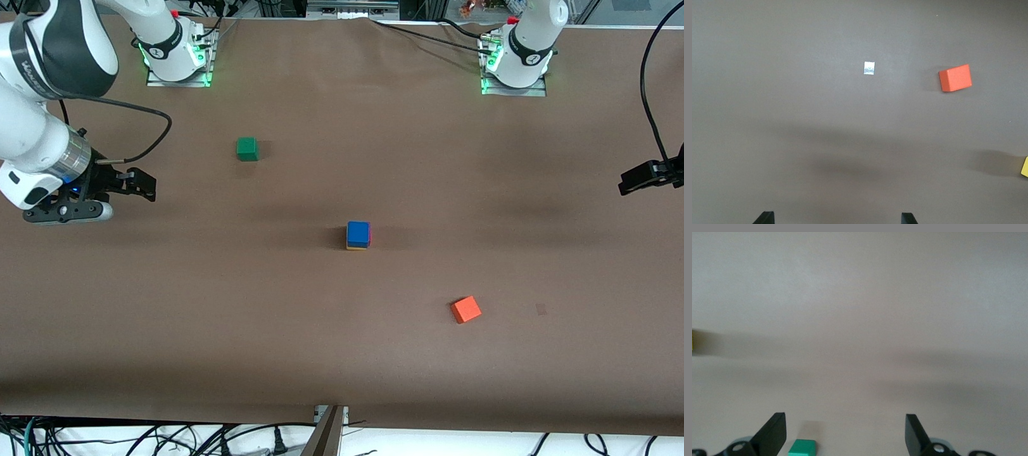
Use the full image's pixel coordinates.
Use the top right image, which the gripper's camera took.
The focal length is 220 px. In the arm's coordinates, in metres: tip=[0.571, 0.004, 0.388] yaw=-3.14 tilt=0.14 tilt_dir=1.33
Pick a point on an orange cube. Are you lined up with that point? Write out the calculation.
Orange cube: pixel (955, 77)
Where the gripper would land: (853, 126)
Offset right in the picture ≈ 0.228 m
Offset up in the picture ≈ 0.113 m
Picture right, in the arm's axes = (cos(yaw), sin(yaw)) = (cos(-3.14), sin(-3.14)) = (-1.000, -0.002)
Picture up, in the arm's axes = (-sin(yaw), cos(yaw)) = (0.002, -1.000)
Move = offset right * picture right + offset up * picture up = 0.228 * (-1.000, -0.002) + 0.113 * (0.002, -1.000) = (-0.228, -0.113) m
New position = tip + move = (0.571, 0.004) + (-0.228, -0.113) = (0.343, -0.109) m
Length of the move = sqrt((-0.228)^2 + (-0.113)^2) = 0.254 m
Lined up (within 0.02 m)? 0.254 >= 0.02, so no
